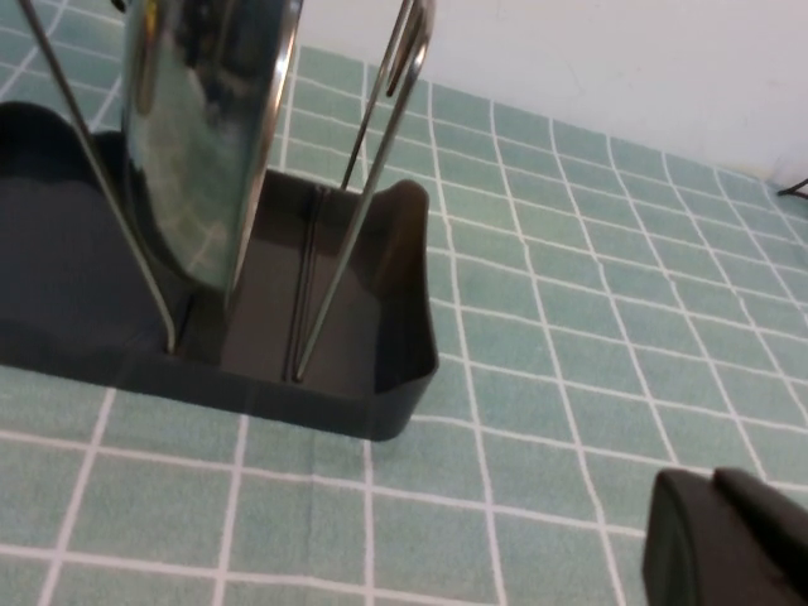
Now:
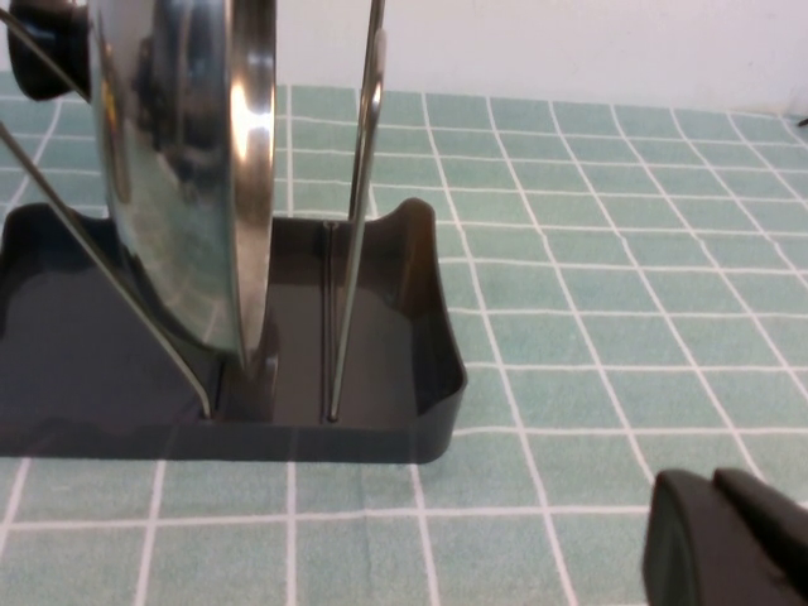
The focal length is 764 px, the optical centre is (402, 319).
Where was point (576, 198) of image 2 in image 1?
[561, 217]
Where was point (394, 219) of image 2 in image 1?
[390, 195]
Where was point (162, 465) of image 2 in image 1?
[112, 392]
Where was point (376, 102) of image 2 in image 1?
[418, 64]
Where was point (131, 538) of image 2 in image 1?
[69, 460]
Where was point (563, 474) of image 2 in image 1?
[511, 476]
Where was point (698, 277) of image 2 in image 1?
[665, 315]
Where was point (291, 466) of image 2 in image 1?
[244, 418]
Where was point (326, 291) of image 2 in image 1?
[306, 253]
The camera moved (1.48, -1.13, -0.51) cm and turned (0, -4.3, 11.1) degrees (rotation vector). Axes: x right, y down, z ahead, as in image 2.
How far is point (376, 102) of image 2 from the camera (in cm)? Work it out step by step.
In image 1: (418, 64)
Lens distortion: small
With the camera's turn undone = (418, 64) rotated by (0, 4.3, -11.1) degrees = (426, 60)
Shift in x = 426 − 376 = 50 px
Pixels from centre = 426 − 402 = 24 px
Depth = (focal length × move right − pixels from centre × move ahead) ÷ shift = (764 × 1.48 − 24 × (-0.51)) ÷ 50 = (1130.72 − (-12.24)) ÷ 50 = 1142.96 ÷ 50 = 22.9 cm
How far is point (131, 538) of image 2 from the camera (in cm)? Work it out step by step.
In image 1: (69, 460)
Lens distortion: small
With the camera's turn undone = (69, 460) rotated by (0, 4.3, -11.1) degrees = (167, 510)
Shift in x = 167 − 131 = 36 px
Pixels from centre = 167 − 402 = -235 px
Depth = (focal length × move right − pixels from centre × move ahead) ÷ shift = (764 × 1.48 − (-235) × (-0.51)) ÷ 36 = (1130.72 − 119.85) ÷ 36 = 1010.87 ÷ 36 = 28.1 cm
